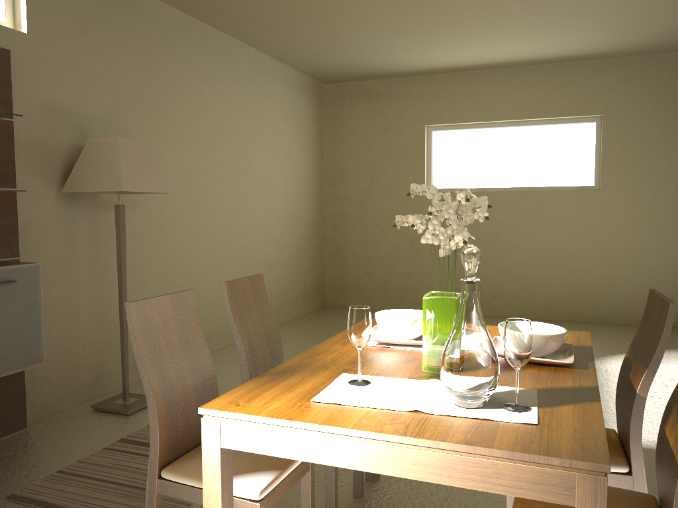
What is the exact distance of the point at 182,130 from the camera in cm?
499

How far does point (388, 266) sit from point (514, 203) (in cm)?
176

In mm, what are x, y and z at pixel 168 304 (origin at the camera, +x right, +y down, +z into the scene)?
(-607, 180, 2092)

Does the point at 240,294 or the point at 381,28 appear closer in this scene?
the point at 240,294

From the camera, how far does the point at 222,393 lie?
4.25 m

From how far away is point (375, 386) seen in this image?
68.1 inches

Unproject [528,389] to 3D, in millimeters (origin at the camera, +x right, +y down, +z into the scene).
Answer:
(548, 391, 1697)

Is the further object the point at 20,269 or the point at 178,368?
the point at 20,269

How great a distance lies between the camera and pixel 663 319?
1.90 meters

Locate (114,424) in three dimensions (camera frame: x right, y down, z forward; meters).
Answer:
(-1.39, 1.06, 3.64)

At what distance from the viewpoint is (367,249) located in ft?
25.4

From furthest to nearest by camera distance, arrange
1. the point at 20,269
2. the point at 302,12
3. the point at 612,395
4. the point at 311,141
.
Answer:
the point at 311,141, the point at 302,12, the point at 612,395, the point at 20,269

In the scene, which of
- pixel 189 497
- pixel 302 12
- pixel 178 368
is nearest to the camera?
pixel 189 497

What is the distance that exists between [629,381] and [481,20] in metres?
4.07

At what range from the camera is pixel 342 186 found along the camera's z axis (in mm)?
7816

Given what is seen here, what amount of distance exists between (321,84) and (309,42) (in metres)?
1.87

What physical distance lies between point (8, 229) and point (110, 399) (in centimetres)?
134

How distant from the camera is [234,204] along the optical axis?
5779mm

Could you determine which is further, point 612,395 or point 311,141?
point 311,141

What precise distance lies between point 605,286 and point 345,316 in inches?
120

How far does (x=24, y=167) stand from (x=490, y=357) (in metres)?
3.18

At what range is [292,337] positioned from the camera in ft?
20.0

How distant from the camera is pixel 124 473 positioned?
2.94 meters
